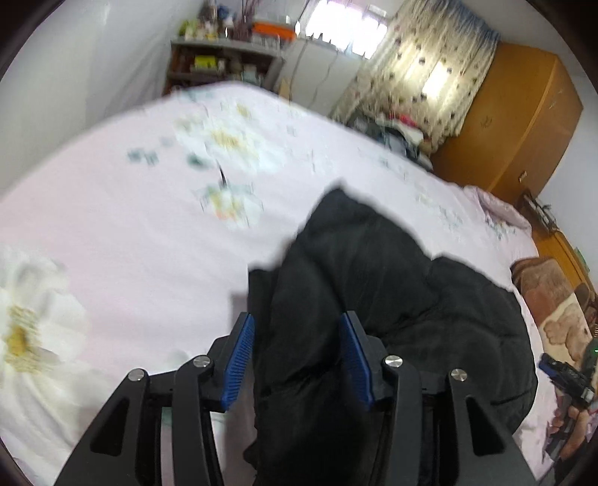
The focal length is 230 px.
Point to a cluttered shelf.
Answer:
(221, 64)

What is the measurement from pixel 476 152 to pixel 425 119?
1.722 feet

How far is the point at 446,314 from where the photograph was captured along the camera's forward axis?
0.496 feet

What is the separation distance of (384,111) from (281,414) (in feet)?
6.15

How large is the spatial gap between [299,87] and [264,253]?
1.76 metres

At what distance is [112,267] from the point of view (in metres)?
0.14

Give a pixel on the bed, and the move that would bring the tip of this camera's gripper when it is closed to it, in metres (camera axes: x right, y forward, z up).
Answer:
(131, 232), offset (-0.149, 0.040, 0.057)

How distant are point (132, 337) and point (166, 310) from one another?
0.04 metres

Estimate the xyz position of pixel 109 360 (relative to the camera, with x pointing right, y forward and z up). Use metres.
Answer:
(-0.127, 0.107, -0.071)

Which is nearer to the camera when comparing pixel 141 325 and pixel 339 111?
pixel 141 325

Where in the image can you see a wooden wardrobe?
(523,123)

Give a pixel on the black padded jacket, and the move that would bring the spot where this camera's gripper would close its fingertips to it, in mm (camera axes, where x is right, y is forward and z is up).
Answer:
(374, 299), offset (54, 16, 6)

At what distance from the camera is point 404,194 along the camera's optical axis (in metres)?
0.58

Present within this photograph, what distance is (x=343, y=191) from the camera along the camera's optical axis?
0.722ft

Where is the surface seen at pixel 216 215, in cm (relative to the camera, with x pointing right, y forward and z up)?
(-8.6, 24.0, 4.6)

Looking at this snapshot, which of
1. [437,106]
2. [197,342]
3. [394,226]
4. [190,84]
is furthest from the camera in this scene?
[437,106]

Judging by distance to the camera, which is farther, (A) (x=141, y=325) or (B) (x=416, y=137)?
(B) (x=416, y=137)

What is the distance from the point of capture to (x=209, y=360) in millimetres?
75

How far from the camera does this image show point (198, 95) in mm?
438

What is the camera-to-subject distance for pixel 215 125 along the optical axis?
36.3 centimetres

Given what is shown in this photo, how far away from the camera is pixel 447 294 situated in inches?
6.55
